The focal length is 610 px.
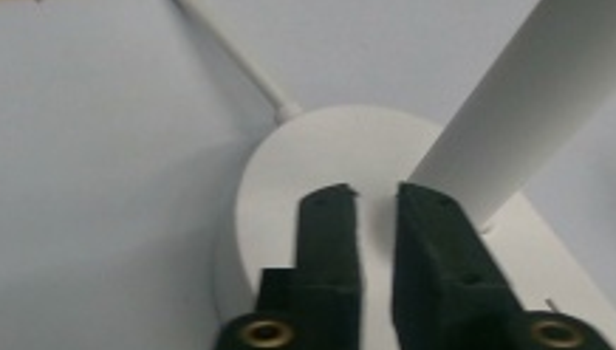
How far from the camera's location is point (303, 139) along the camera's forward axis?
0.178 metres

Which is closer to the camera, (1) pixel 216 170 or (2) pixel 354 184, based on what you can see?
(2) pixel 354 184

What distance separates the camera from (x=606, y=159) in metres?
0.271

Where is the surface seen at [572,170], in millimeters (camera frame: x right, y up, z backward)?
(112, 2, -258)

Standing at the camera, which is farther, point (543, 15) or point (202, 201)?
point (202, 201)

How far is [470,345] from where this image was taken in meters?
0.075

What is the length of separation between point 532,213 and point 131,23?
15.4 centimetres

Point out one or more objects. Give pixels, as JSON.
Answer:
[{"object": "thin white cord", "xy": [238, 57]}]

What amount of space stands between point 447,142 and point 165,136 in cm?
10.0

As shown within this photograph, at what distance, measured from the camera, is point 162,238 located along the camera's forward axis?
0.178 m

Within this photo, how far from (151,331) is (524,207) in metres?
0.116

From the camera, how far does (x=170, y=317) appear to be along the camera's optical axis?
6.46 inches

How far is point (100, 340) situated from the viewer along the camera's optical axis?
0.508 feet

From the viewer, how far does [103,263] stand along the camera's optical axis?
16.7 cm

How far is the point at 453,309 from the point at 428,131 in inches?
4.97

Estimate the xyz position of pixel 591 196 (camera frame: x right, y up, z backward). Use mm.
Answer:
(118, -9, -253)

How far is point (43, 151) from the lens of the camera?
0.182m
